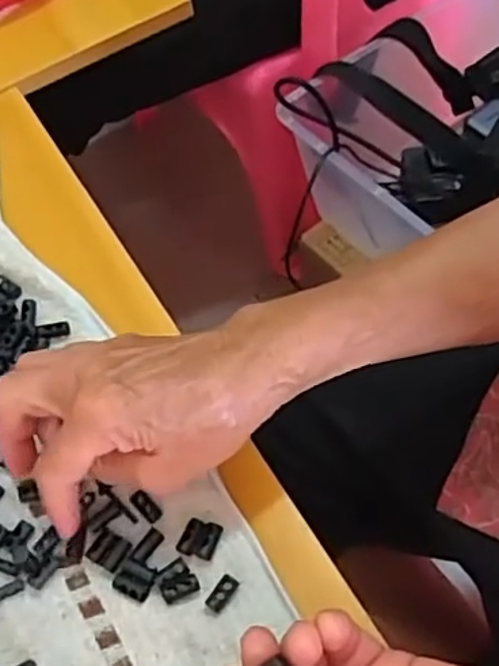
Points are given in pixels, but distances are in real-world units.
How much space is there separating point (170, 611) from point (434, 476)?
0.235m

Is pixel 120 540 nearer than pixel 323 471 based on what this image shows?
Yes

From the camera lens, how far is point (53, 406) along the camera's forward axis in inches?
14.19

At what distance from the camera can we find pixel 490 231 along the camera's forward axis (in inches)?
15.28

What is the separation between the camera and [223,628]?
36.3cm

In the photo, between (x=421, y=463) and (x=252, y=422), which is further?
(x=421, y=463)

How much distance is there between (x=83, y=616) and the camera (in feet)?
1.232

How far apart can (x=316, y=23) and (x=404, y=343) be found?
51.1 cm

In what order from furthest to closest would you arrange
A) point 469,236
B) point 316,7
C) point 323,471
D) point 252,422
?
1. point 316,7
2. point 323,471
3. point 469,236
4. point 252,422

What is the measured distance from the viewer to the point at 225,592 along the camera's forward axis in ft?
1.212

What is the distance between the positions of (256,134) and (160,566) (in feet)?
2.005

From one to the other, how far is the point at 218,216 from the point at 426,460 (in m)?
0.735

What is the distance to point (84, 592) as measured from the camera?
380 mm

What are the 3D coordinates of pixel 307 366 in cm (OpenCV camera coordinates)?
(2.7, 1.6, 35.5)

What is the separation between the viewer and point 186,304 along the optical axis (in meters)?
1.189

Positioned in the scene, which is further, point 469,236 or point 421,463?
point 421,463

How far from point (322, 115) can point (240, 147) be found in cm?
16.4

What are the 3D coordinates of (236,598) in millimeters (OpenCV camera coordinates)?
(-6, 131, 369)

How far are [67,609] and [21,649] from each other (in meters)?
0.028

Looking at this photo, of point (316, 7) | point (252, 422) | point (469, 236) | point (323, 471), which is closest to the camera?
point (252, 422)

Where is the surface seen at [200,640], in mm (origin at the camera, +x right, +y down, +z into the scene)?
(-24, 149, 362)

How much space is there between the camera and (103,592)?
1.233 feet

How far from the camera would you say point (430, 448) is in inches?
21.29
